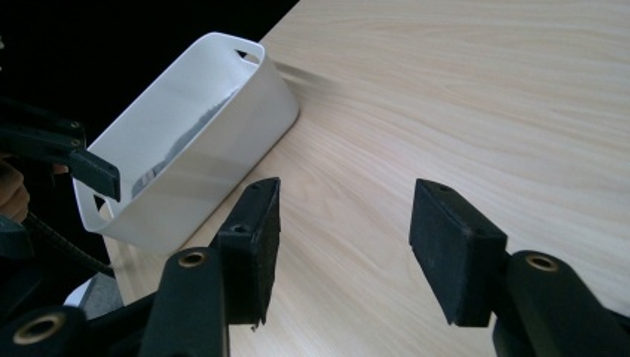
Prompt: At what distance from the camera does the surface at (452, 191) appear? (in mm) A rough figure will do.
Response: 94 millimetres

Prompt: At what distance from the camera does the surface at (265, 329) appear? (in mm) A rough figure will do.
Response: 286 millimetres

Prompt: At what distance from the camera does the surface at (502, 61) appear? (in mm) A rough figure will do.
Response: 319 millimetres

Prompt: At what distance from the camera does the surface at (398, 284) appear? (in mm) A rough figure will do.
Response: 252 millimetres

